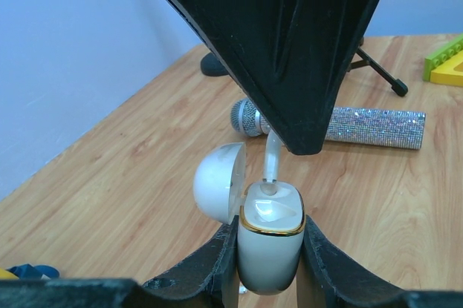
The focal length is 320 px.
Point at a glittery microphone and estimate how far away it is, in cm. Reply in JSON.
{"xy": [368, 126], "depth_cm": 34.4}
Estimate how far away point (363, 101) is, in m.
0.44
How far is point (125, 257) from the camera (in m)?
0.33
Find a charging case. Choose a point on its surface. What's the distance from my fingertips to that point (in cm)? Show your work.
Where the fingertips would meet: pixel (271, 218), depth ~ 14.9 cm
Charging case: pixel (272, 218), depth ~ 10.4 cm
Ahead = object depth - fingertip depth = 10.4 - 14.9 = -4.5 cm
Right of the fingertips ~ 0.1 cm
Down from the fingertips ~ -0.5 cm
Distance = sqrt(ahead**2 + right**2 + down**2) = sqrt((-4.5)**2 + 0.1**2 + (-0.5)**2) = 4.5 cm
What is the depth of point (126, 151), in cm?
47.6
